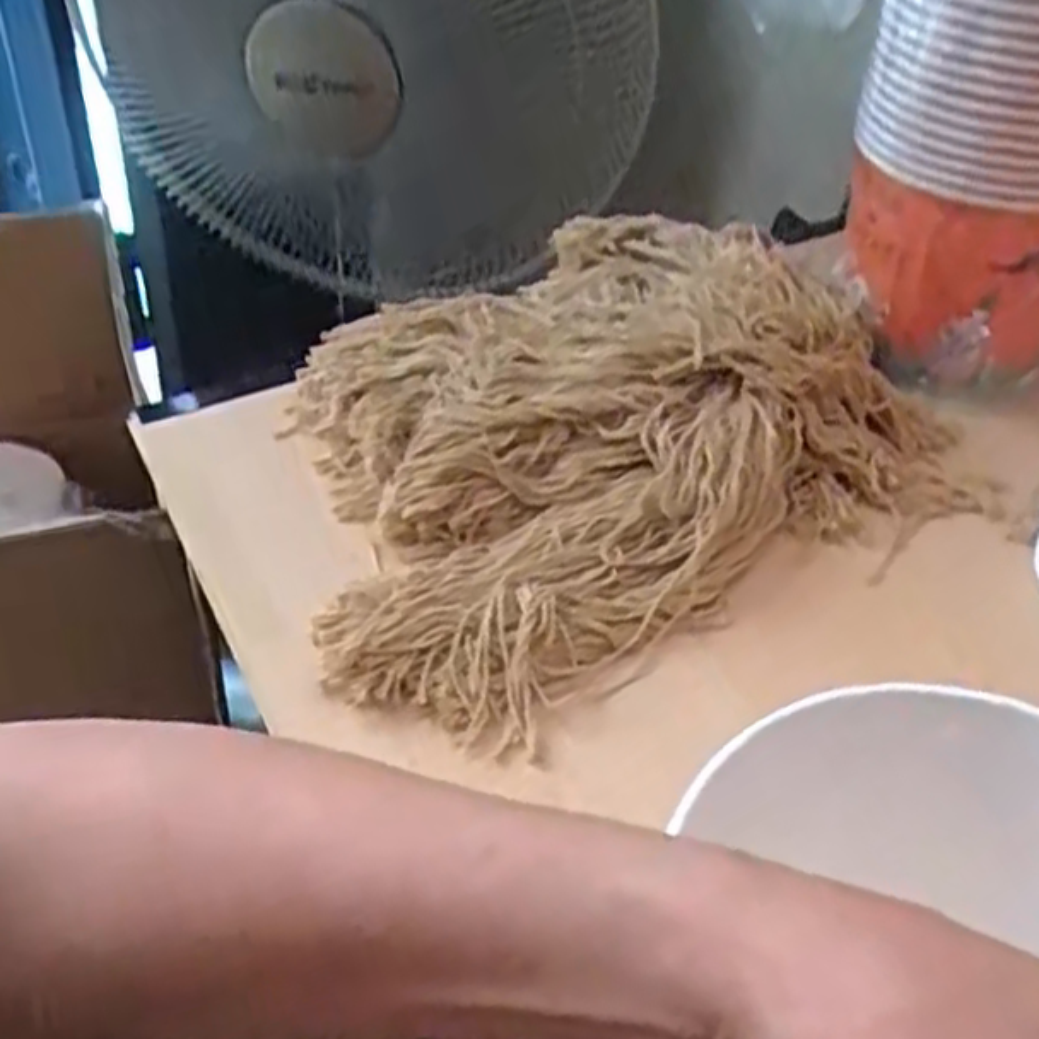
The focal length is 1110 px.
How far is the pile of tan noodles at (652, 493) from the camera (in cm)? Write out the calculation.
Edges: (312, 640), (872, 336)
Real size ~ 34.1 cm
Apparent size = sqrt((872 - 312)**2 + (640 - 336)**2) = 637 px
Depth = focal length * real size / apparent size = 1110 * 34.1 / 637 = 59.4 cm
